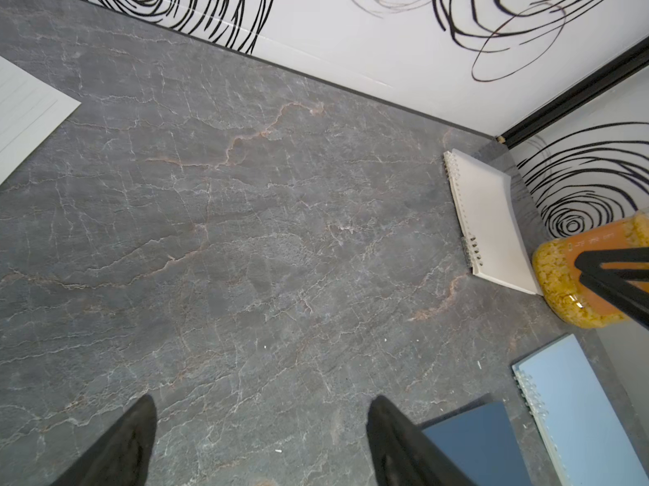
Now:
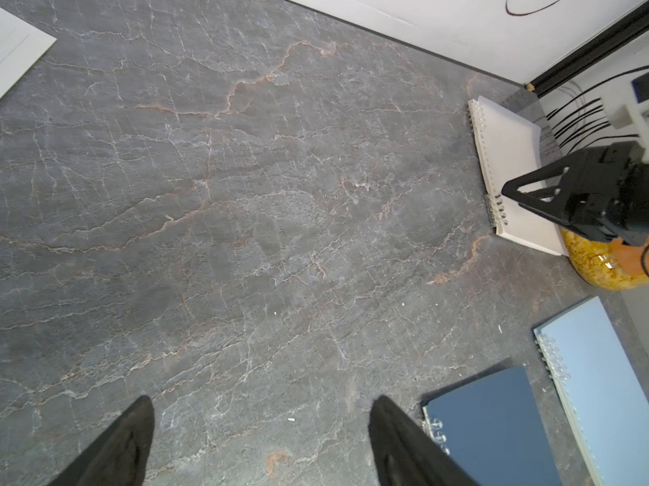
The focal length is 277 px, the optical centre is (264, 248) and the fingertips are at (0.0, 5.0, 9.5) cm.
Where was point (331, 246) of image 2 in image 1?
[317, 284]
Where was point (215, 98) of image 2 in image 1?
[215, 151]
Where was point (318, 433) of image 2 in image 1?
[304, 465]
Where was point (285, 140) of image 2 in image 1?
[277, 188]
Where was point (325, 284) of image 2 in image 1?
[312, 320]
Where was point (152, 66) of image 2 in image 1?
[161, 125]
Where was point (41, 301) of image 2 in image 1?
[53, 333]
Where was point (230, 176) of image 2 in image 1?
[227, 220]
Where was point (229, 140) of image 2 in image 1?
[227, 188]
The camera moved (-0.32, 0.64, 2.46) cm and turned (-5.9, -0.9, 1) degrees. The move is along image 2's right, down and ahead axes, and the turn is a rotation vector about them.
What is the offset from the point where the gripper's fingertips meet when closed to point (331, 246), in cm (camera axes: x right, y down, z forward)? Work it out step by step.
Match in image 1: (317, 284)
Lens distortion: small, but non-square pixels can throw off triangulation
Estimated depth ≈ 25.6 cm
Right of the camera = (x − centre x) × depth ÷ focal length = (331 − 264) × 25.6 ÷ 277 = 6.2 cm
Down from the camera = (y − centre y) × depth ÷ focal length = (246 − 248) × 25.6 ÷ 277 = -0.2 cm
From the fingertips = (right, down, depth) − fingertips = (6.2, -0.2, 25.6) − (0.0, 5.0, 9.5) = (6.2, -5.2, 16.1) cm
Between the fingers? no
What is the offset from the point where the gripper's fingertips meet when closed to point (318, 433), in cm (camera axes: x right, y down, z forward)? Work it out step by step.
Match in image 1: (304, 465)
Lens distortion: small, but non-square pixels can throw off triangulation
Estimated depth ≈ 20.7 cm
Right of the camera ≈ 4.1 cm
Down from the camera ≈ 13.0 cm
From the fingertips = (right, down, depth) − fingertips = (4.1, 13.0, 20.7) − (0.0, 5.0, 9.5) = (4.1, 8.0, 11.2) cm
Between the fingers? no
